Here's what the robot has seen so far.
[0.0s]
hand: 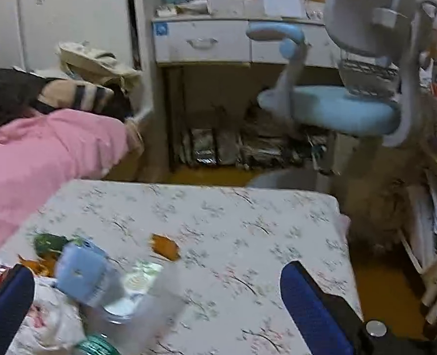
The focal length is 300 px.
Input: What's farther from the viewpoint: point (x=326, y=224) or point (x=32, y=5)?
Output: point (x=32, y=5)
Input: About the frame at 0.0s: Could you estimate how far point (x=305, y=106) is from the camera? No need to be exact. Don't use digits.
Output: twenty-eight inches
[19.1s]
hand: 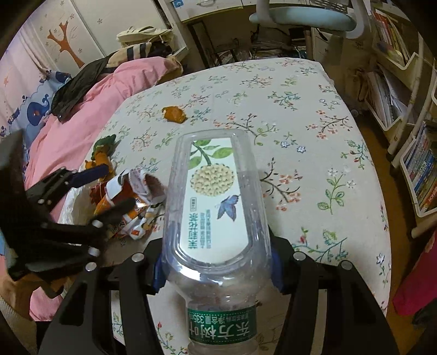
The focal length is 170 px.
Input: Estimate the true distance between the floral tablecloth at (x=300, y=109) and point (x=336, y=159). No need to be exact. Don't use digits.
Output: four inches
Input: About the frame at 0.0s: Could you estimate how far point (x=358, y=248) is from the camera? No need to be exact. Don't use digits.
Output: forty-one inches
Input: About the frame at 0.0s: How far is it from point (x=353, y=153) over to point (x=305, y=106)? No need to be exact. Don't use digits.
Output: twenty-one inches
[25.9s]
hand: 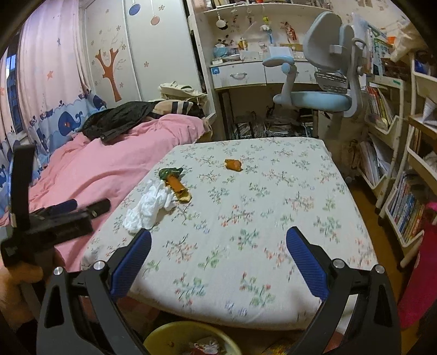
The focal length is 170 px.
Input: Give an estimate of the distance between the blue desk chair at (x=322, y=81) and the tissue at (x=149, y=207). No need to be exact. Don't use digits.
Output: thirty-one inches
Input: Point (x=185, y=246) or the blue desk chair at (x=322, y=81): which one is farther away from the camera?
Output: the blue desk chair at (x=322, y=81)
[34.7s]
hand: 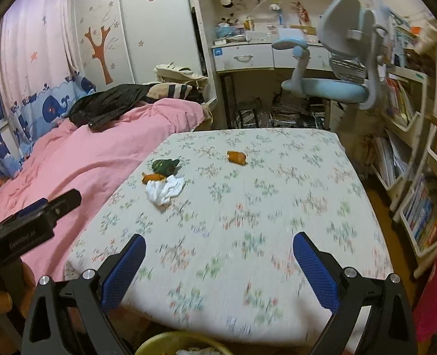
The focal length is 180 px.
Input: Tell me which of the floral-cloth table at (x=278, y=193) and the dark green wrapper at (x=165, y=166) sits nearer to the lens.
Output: the floral-cloth table
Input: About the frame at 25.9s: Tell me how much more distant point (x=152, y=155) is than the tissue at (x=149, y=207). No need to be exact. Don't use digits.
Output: ten inches
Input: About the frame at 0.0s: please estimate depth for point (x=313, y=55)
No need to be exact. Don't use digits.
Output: forty-seven inches
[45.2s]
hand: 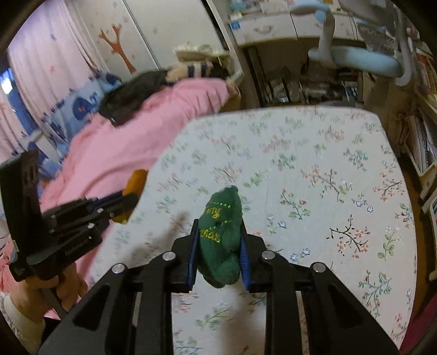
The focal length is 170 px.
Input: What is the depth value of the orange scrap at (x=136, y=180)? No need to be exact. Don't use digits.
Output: seven inches
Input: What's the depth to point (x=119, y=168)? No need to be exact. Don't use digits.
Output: fourteen inches
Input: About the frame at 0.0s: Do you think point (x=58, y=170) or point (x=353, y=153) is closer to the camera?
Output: point (x=58, y=170)
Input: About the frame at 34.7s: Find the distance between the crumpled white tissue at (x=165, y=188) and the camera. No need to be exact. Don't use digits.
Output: thirteen inches
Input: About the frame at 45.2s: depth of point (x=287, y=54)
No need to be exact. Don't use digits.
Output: forty-four inches
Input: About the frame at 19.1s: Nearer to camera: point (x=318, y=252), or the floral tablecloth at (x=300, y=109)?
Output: point (x=318, y=252)
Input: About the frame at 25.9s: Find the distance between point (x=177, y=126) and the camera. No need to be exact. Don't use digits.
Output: twenty-nine inches
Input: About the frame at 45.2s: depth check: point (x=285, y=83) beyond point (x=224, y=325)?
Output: yes
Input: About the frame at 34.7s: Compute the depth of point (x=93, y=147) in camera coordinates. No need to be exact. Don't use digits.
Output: nineteen inches
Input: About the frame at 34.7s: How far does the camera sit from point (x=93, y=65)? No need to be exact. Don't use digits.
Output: forty-six inches
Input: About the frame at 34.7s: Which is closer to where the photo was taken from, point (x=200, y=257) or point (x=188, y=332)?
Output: point (x=188, y=332)
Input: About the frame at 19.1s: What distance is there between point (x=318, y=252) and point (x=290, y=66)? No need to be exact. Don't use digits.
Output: thirteen inches
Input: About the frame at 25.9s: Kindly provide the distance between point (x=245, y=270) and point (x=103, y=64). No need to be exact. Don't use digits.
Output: seventy-eight inches
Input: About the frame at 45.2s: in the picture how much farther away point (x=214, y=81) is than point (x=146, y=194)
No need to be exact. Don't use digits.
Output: twelve inches
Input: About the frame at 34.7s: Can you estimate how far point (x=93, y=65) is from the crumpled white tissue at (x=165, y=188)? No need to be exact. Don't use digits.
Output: sixty-eight inches
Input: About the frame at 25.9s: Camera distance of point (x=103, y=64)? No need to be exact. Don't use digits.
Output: forty-two inches
